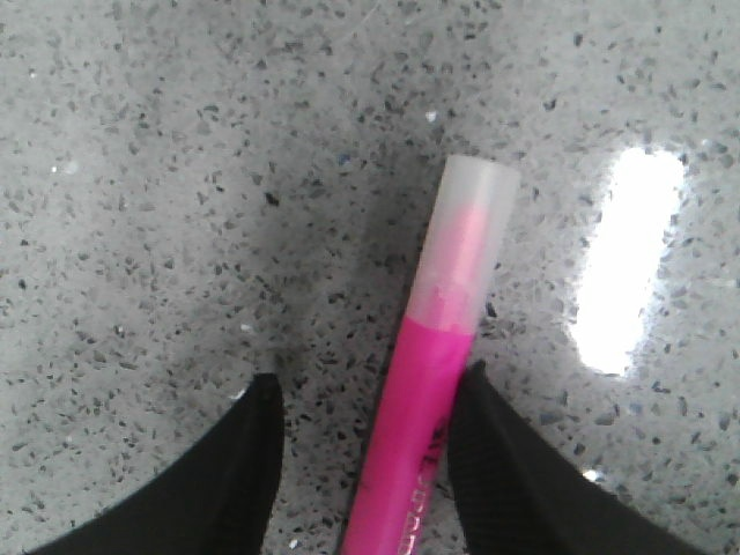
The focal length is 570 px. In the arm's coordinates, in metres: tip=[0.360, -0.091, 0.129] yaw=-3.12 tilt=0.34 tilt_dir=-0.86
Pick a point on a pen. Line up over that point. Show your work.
Pen: at (476, 193)
Spot straight below the gripper: (374, 406)
Error right in the image ≈ 0.019 m
Error up in the image ≈ 0.046 m
Image right, in the arm's axes = (cos(yaw), sin(yaw)) = (cos(-3.12), sin(-3.12)) = (-1.000, -0.022)
Image up, in the arm's axes = (-sin(yaw), cos(yaw)) = (0.022, -1.000)
Move = error right * image right + error up * image up = 0.019 * (-1.000, -0.022) + 0.046 * (0.022, -1.000) = (-0.018, -0.046) m
New position = tip + move = (0.360, -0.091) + (-0.018, -0.046) = (0.342, -0.137) m
Distance to move = sqrt((-0.018)^2 + (-0.046)^2) = 0.049 m
Already lined up (within 0.02 m)? 0.049 >= 0.02, so no
